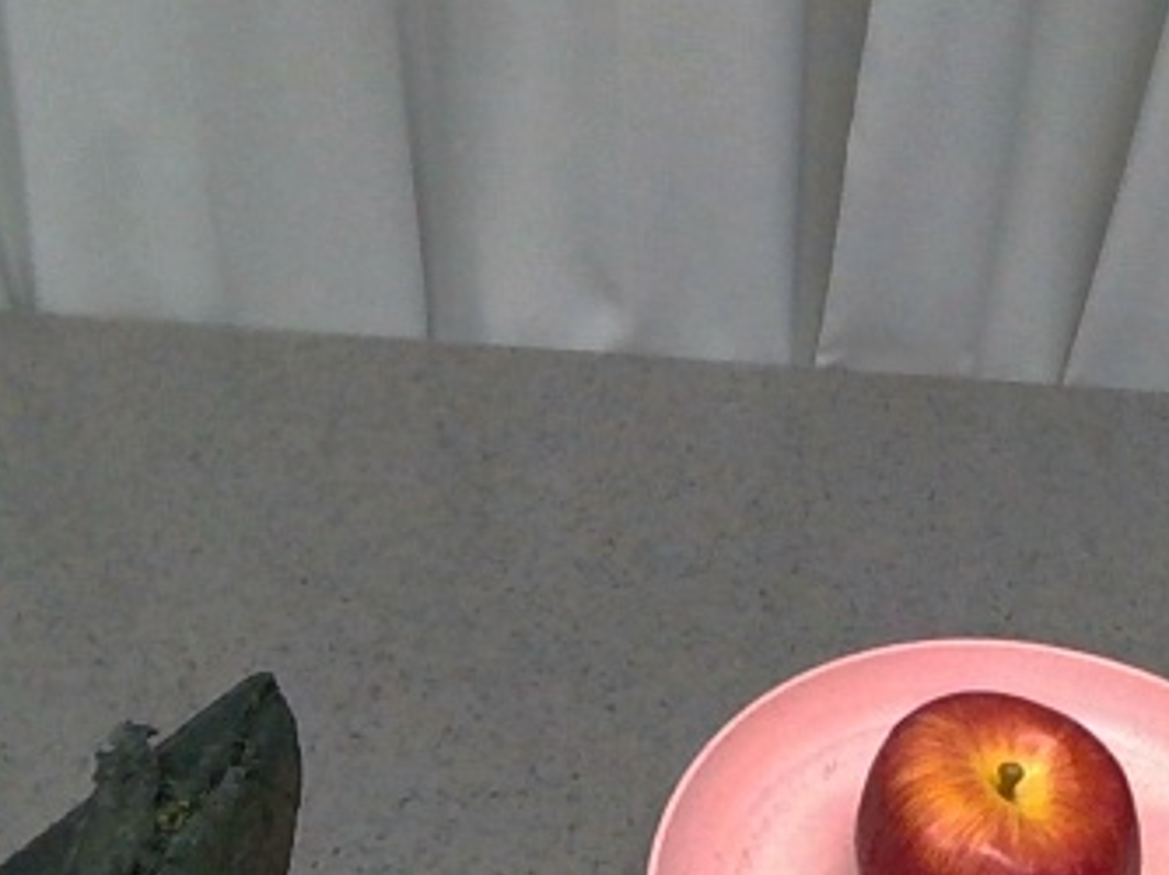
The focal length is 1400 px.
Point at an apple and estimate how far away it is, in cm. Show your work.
Location: (995, 831)
Opposite edges: (855, 850), (1139, 850)
Span in pixels = 1139 - 855 = 284 px
True span ≈ 7.6 cm
Depth = focal length · true span / span in pixels = 1400 · 7.6 / 284 = 37.5 cm
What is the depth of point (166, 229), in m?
0.704
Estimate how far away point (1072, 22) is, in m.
0.626
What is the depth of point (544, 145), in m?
0.672
